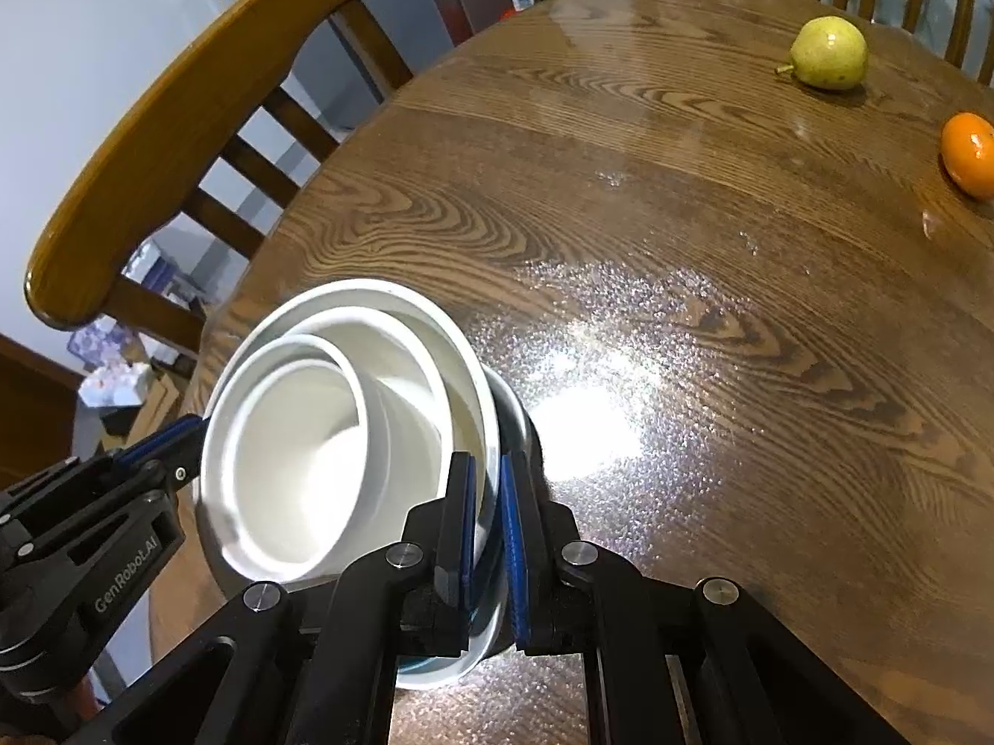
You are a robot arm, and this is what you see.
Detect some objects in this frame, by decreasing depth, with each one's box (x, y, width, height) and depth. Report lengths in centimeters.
- white plastic packet: [78, 361, 76, 48], 111.1 cm
- white bowl: [198, 335, 192, 249], 16.8 cm
- white bowl: [287, 307, 166, 261], 14.9 cm
- white bowl: [214, 278, 286, 284], 13.5 cm

